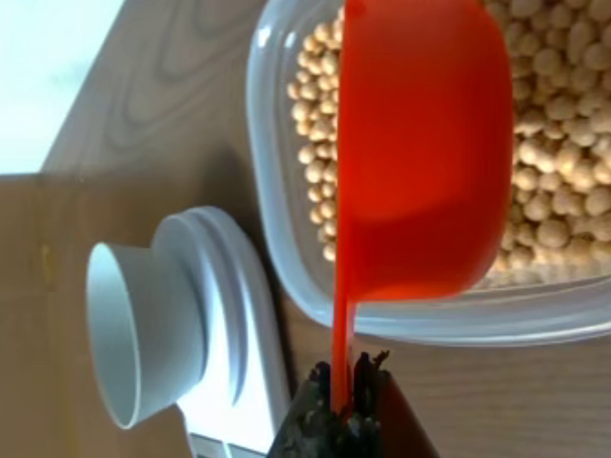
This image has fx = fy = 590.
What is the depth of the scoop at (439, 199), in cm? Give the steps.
Physical size: about 2.9 cm
Edges: (338, 197), (507, 201)
Size in the image = sqrt((507 - 338)^2 + (201 - 197)^2) = 169 px
Distance = focal length * physical size / size in the image = 590 * 2.9 / 169 = 10.1 cm
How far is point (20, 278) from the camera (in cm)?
106.7
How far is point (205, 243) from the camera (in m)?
0.370
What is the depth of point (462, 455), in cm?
25.1
